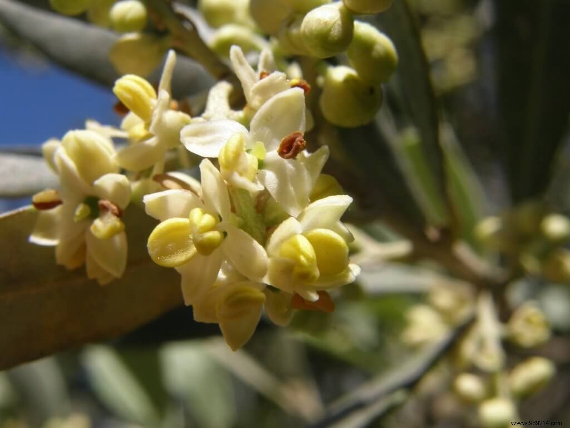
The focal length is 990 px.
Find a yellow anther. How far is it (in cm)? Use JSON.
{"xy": [239, 302], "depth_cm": 4.0}
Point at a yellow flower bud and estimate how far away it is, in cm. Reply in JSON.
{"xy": [348, 98], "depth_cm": 4.5}
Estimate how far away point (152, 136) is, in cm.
4.4
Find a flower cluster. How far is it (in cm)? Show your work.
Pixel: (215, 217)
Opposite edges: (46, 156), (352, 238)
Size in the image = √((352 − 46)² + (238 − 156)²) = 317 px
True size ≈ 1.3 cm
Distance from the camera = focal length × true size ÷ size in the image = 990 × 1.3 ÷ 317 = 4.1 cm
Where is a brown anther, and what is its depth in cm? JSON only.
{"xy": [314, 306], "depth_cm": 4.2}
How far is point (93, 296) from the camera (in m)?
0.048
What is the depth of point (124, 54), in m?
0.049
